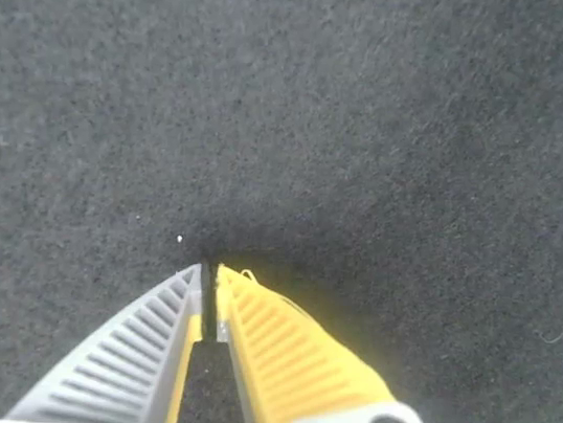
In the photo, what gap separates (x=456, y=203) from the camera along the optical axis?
16.0 cm

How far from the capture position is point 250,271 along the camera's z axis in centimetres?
15.0

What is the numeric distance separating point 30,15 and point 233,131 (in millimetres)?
55

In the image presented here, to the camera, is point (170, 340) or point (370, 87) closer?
point (170, 340)

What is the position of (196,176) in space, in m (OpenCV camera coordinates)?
(-0.024, -0.010, 0.130)

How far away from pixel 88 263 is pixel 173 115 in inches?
1.77

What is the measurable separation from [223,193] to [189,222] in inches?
0.50

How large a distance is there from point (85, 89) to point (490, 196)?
0.421 ft

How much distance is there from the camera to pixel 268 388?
0.09 metres

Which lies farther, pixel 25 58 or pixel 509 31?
pixel 509 31

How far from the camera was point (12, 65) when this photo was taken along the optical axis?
105 mm

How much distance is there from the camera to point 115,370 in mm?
87

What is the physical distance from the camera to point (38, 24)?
105 mm

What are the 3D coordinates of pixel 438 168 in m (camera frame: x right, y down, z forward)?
(0.050, -0.014, 0.155)

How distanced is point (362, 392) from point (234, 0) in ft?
0.32

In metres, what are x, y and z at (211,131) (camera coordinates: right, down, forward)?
(-0.019, -0.022, 0.128)

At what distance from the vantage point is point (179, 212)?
0.429 ft

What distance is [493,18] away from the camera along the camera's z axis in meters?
0.15

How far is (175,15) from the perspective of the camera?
0.12 meters

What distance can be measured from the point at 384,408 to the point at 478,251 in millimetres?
104

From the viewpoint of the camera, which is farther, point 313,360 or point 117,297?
point 117,297
